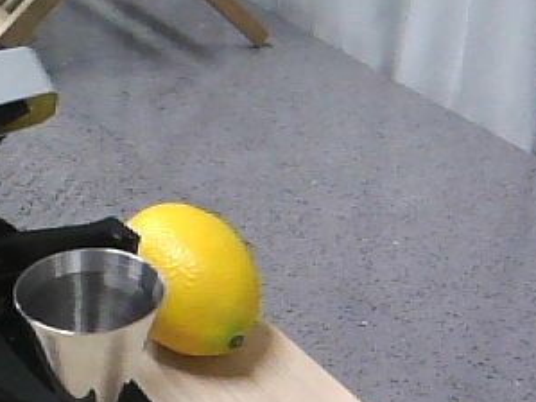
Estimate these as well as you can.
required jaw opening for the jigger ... 1.7 inches.
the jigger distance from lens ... 11.7 inches.
